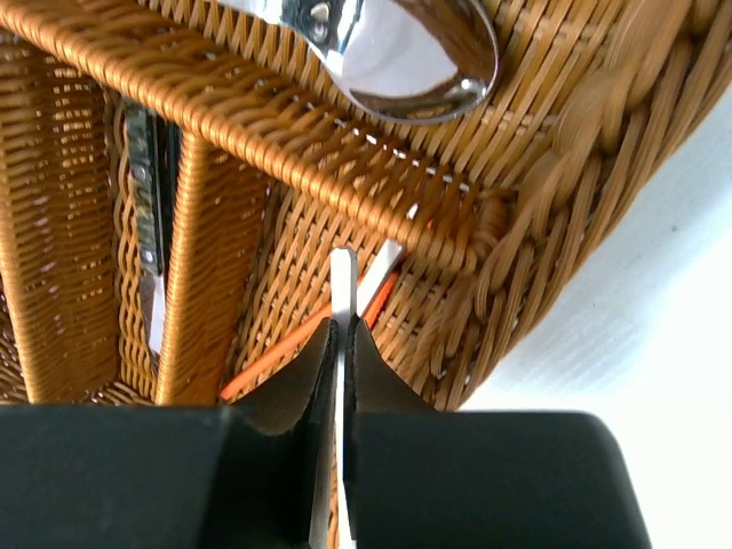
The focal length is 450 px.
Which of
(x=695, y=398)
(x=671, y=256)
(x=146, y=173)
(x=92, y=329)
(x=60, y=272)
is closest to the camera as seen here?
(x=671, y=256)

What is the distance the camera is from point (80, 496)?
0.03 meters

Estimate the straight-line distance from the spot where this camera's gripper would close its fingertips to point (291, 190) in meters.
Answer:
0.07

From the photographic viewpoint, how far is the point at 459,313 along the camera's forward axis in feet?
0.40

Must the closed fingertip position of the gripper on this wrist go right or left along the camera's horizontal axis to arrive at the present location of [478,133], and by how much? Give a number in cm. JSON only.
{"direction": "right", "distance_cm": 4.3}

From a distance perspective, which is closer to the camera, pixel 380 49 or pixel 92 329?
pixel 380 49

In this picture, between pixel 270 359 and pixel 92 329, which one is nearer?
pixel 270 359

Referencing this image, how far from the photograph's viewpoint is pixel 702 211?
13.8cm

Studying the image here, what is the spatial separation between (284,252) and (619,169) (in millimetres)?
147

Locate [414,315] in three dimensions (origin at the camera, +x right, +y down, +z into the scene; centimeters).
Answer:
(2.1, 1.5, 19.3)

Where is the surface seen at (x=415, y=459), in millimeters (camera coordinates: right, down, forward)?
(4, 13, 32)

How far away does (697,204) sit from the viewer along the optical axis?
0.14 m

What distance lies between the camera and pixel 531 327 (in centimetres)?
11.4

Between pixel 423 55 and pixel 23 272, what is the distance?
19.9cm

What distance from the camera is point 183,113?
11.9 cm

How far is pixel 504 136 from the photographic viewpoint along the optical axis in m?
0.14

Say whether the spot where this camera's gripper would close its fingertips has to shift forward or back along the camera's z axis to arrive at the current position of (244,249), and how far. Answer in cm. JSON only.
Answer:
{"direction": "forward", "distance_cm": 4.7}

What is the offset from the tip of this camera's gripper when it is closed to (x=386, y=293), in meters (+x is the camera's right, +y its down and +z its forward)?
(0.015, -0.012, 0.039)

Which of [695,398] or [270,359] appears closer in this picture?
[695,398]

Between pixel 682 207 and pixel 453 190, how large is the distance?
73mm

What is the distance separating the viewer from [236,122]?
119 millimetres

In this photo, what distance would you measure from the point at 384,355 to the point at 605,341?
93mm

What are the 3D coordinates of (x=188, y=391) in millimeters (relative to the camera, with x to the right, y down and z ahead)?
(-89, 55, 223)

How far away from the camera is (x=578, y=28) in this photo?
12.1 cm

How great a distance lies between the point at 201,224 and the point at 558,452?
0.14 m

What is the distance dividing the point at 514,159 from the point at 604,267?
5.2cm

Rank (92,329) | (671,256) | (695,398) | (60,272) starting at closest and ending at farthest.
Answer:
(671,256)
(695,398)
(60,272)
(92,329)
